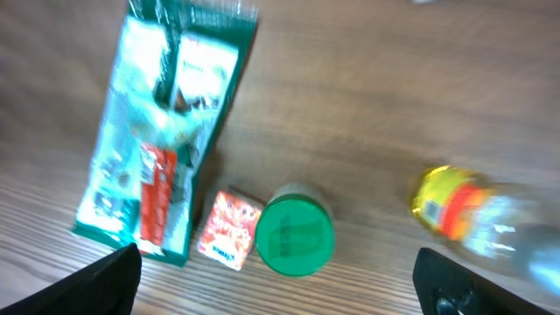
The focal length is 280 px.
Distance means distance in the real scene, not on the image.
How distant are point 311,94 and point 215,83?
0.333 feet

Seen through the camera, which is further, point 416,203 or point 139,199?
point 139,199

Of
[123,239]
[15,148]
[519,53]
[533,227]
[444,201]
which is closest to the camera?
[533,227]

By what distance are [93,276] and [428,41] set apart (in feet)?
1.05

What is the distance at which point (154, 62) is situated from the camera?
30.3cm

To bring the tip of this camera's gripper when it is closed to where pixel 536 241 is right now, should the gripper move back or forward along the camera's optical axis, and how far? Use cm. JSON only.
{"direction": "forward", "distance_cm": 6.5}

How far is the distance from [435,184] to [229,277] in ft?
0.79

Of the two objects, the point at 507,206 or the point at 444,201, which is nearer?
the point at 507,206

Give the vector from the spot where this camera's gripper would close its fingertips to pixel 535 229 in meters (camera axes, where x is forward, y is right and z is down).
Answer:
(0.069, 0.151, 0.008)

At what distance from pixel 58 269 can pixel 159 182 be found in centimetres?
23.3

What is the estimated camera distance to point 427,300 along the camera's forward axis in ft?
0.28

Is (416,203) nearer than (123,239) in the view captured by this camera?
Yes

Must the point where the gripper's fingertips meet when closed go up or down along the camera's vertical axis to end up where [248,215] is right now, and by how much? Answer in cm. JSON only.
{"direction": "down", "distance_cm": 2.5}

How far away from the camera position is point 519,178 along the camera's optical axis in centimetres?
27.9

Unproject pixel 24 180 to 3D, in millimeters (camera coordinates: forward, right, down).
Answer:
(357, -321, 30)

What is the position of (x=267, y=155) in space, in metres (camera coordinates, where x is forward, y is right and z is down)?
(0.311, -0.011, -0.002)

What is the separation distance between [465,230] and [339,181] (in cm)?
13.0

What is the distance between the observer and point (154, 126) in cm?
27.5

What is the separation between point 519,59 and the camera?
270 millimetres

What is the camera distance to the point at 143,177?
0.865 ft

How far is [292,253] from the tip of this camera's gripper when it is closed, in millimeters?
142

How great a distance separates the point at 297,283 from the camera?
32.0 centimetres

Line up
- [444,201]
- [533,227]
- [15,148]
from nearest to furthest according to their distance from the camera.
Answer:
1. [533,227]
2. [444,201]
3. [15,148]

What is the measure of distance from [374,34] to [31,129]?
0.42 meters

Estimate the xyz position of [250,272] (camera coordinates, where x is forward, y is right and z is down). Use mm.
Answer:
(326, -31, 133)

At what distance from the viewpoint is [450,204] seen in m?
0.21

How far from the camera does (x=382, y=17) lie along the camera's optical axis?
0.930 ft
